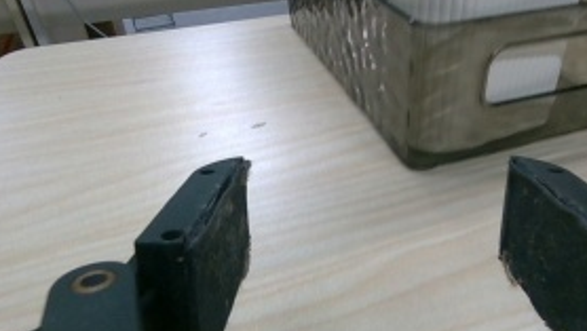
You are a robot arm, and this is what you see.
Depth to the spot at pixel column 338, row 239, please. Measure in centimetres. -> It's about 20.1 cm away.
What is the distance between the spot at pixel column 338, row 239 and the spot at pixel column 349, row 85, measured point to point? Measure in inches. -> Close to 5.3 in.
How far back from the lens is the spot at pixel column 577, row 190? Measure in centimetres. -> Its depth is about 7.8 cm.
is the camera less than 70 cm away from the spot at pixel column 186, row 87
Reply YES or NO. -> YES.
